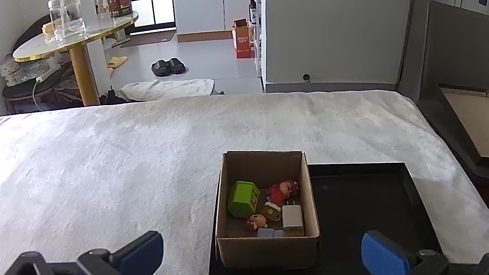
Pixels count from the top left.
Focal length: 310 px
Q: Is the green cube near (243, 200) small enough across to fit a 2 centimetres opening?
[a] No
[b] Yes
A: a
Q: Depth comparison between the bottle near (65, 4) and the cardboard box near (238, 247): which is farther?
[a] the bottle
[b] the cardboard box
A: a
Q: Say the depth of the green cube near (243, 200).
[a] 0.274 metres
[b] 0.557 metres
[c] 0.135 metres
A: b
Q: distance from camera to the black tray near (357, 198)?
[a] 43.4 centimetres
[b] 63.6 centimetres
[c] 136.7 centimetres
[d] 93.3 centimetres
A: b
